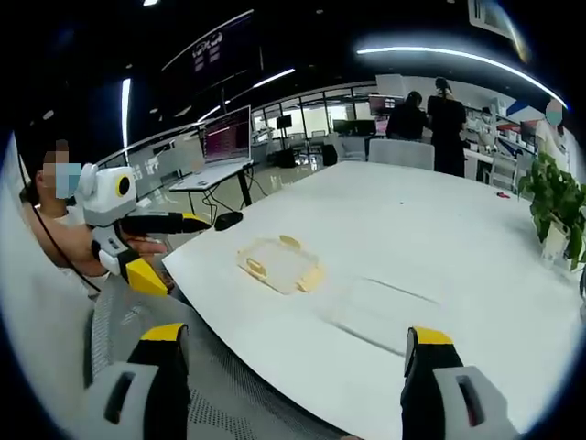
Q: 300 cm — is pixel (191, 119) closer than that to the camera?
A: No.
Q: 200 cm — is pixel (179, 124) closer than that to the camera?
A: No.
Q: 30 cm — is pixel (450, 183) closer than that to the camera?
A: No.
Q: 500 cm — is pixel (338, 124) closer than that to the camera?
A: Yes.
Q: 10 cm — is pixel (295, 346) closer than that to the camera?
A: No.
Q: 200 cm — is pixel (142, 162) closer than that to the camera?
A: No.
